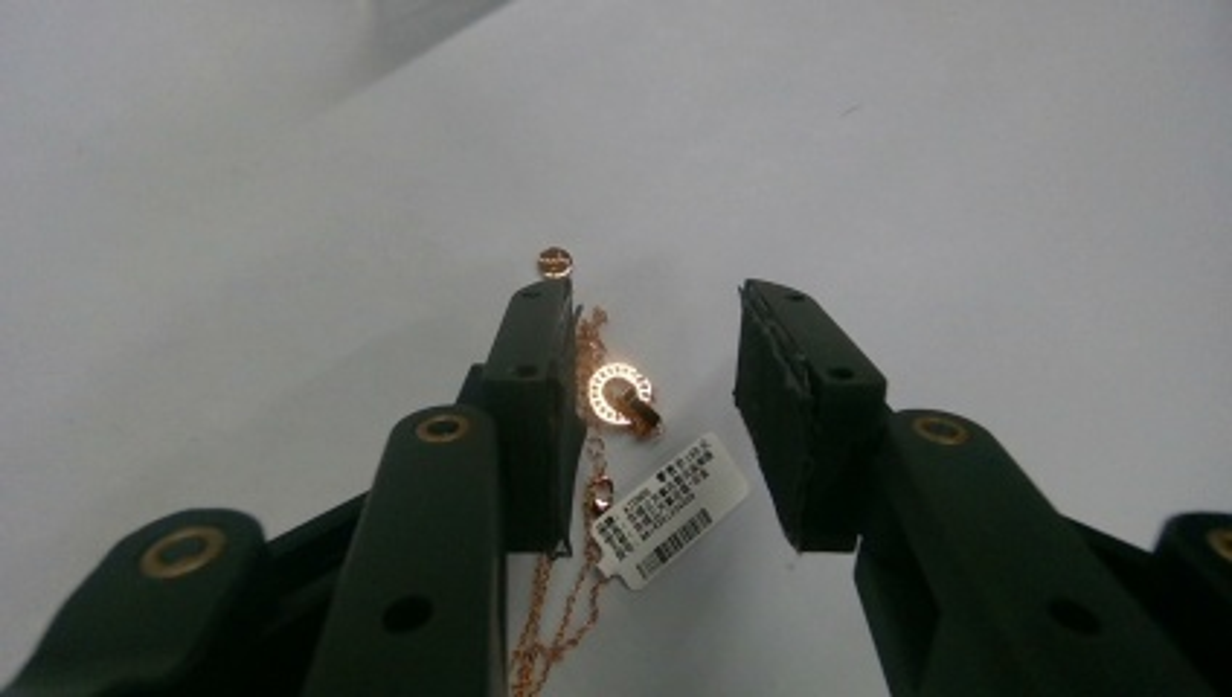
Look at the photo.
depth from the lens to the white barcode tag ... 5 inches
